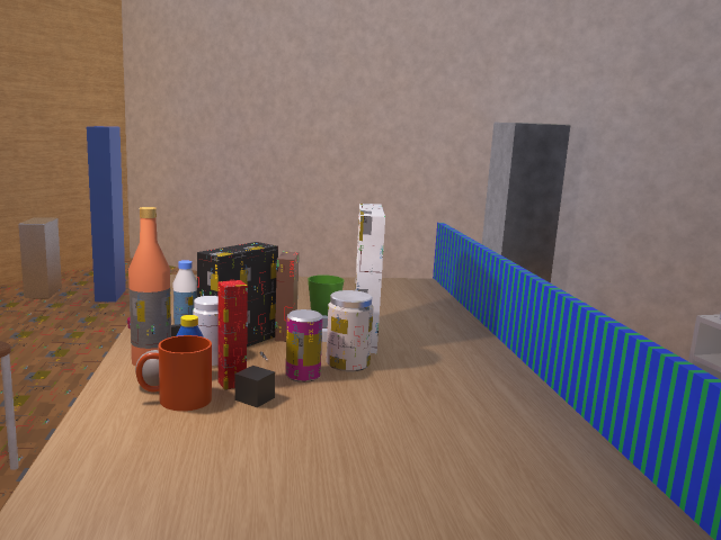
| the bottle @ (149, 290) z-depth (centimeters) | 112.0 |
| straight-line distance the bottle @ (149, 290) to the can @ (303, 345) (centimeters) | 30.3 |
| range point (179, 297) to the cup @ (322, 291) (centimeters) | 33.0 |
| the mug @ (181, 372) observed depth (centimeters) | 97.9 |
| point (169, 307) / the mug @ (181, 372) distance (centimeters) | 22.1 |
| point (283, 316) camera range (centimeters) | 132.7 |
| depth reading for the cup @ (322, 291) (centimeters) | 145.9 |
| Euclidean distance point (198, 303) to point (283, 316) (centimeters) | 22.9 |
